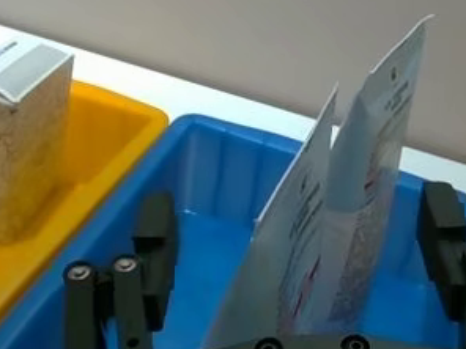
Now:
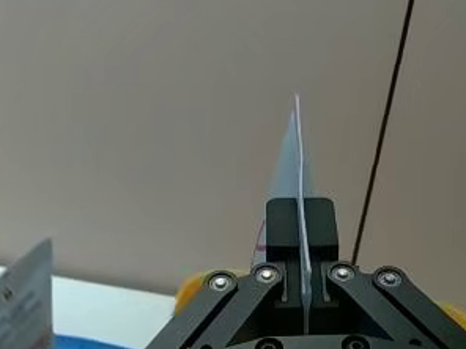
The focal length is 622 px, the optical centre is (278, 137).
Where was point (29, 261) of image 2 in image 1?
[411, 45]
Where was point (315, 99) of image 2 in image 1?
out of view
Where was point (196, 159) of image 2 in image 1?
out of view
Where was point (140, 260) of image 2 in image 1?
hidden
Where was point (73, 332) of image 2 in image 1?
hidden
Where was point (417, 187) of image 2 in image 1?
out of view
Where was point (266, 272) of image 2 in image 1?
moved
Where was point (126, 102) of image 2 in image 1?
out of view
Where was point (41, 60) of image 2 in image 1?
out of view
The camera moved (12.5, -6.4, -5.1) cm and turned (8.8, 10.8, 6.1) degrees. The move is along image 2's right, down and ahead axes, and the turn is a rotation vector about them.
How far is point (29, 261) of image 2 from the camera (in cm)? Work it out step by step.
In image 1: (411, 45)
Lens distortion: small
With the camera's turn undone = (411, 45) rotated by (-8.8, -10.8, -6.1) degrees = (286, 135)
Shift in x = 286 − 29 = 257 px
Pixels from centre = 286 − 278 = 8 px
Depth = (focal length × move right − pixels from centre × move ahead) ÷ shift = (622 × 12.5 − 8 × (-5.1)) ÷ 257 = (7775 − (-40.8)) ÷ 257 = 7815.8 ÷ 257 = 30.4 cm
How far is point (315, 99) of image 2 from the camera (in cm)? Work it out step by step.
In image 1: out of view, so can't triangulate
Depth by eye ≈ 48.7 cm
